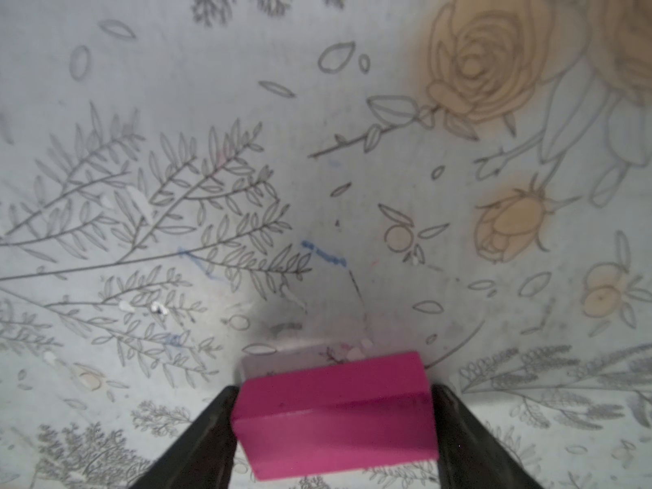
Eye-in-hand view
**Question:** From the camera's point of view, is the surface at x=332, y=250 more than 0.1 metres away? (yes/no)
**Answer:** no

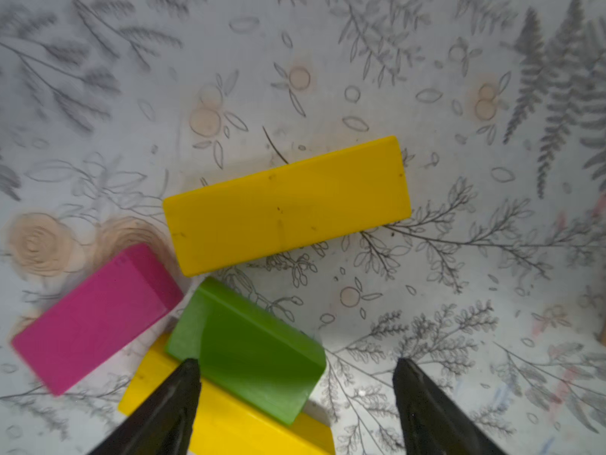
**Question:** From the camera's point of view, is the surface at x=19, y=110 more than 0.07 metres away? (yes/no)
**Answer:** yes

